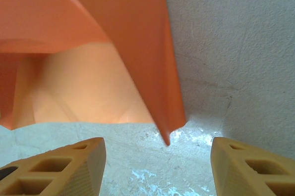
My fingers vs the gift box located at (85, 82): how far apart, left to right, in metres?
Looks like 0.055 metres to the left.
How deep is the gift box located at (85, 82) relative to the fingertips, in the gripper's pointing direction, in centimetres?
Around 5.7 centimetres to go.
